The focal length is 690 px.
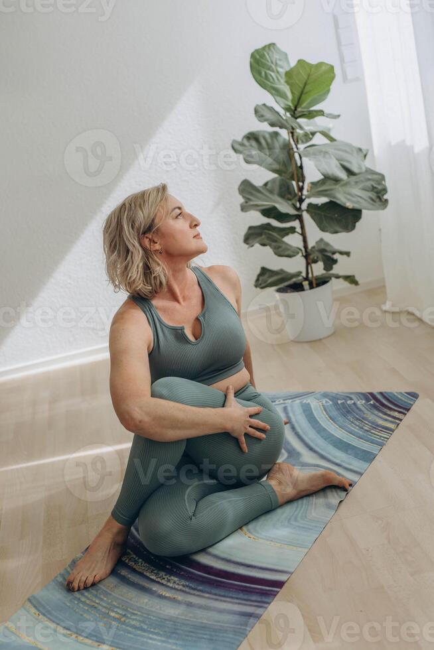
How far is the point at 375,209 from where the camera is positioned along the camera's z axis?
2734mm

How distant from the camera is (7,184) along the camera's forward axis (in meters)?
3.38

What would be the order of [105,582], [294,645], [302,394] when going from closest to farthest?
[294,645] → [105,582] → [302,394]

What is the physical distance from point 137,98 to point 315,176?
0.95 meters

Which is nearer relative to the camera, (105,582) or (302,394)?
(105,582)

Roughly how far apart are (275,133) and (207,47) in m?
0.70

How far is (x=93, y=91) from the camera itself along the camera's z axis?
3.30m

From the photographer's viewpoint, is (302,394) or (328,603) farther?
(302,394)

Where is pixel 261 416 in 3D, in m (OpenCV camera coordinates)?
(0.12, 0.24, 1.82)

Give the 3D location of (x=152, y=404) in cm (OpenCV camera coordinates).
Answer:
(-15, 19, 161)

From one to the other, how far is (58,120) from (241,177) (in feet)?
3.04

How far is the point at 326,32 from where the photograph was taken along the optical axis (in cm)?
326

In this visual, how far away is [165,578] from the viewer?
5.24 ft

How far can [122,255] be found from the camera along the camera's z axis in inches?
71.8

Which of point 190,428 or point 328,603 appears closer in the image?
point 328,603

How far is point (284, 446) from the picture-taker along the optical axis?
2143 mm

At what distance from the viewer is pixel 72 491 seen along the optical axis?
2.15 metres

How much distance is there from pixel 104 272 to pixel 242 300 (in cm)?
74

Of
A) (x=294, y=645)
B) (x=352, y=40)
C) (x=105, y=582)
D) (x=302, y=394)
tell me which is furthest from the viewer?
(x=352, y=40)

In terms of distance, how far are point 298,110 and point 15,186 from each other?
1.45 m

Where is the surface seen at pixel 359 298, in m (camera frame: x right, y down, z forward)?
(0.72, -0.13, 3.48)

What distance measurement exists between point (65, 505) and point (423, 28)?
2.02 meters

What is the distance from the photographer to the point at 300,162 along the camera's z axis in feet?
9.49
